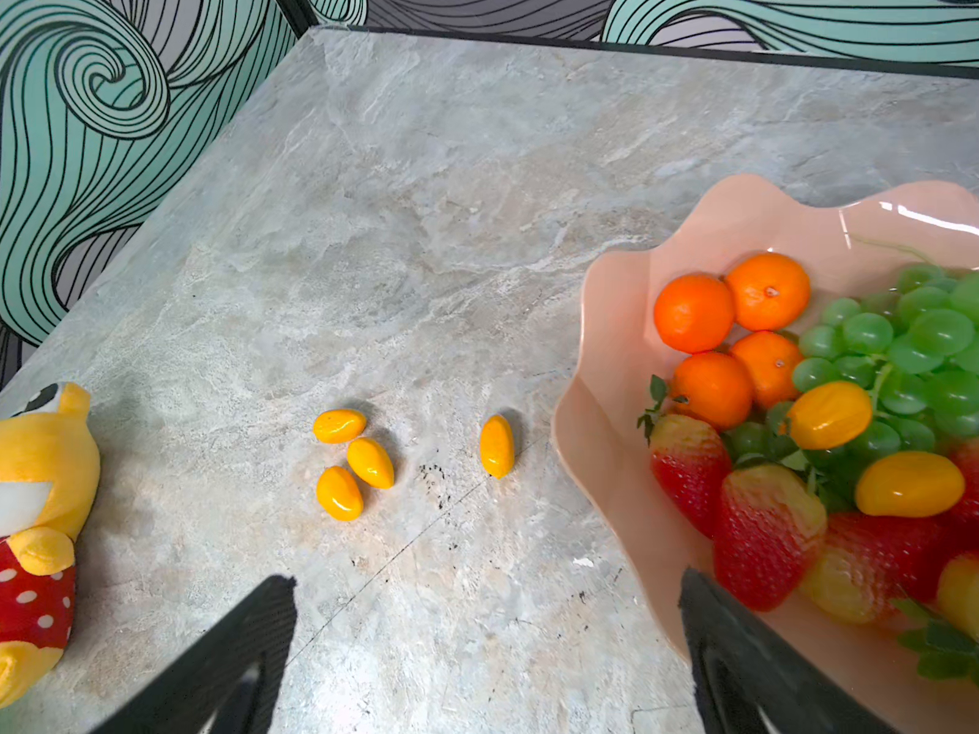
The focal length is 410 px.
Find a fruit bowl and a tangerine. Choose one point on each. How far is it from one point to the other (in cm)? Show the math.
Fruit bowl: at (848, 243), depth: about 23.5 cm
Tangerine: at (766, 281), depth: about 23.0 cm
Offset across the image: about 5.4 cm
Depth offset = 23.5 - 23.0 = 0.5 cm
Total distance = sqrt(offset across the image^2 + depth offset^2) = sqrt(5.4^2 + 0.5^2) = 5.4 cm
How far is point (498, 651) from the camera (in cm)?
23.4
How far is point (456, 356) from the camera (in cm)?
31.6
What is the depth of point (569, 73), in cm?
41.6
